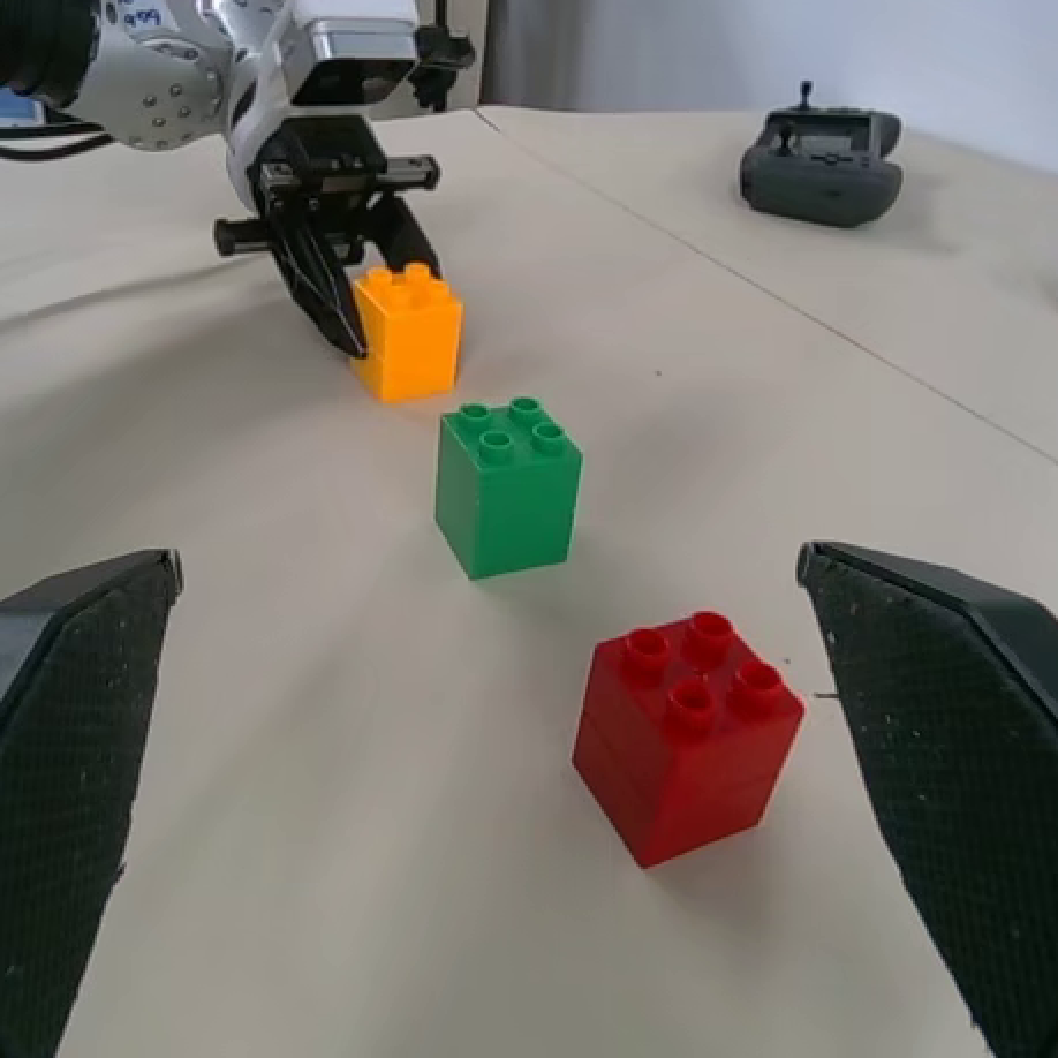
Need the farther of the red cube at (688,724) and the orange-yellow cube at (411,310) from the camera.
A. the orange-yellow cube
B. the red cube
A
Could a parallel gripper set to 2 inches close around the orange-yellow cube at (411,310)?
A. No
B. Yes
B
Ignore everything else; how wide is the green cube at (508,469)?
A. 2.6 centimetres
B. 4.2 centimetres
B
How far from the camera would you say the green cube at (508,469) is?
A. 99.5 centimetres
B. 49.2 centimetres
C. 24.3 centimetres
C
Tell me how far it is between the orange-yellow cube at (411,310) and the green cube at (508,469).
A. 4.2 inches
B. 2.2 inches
A
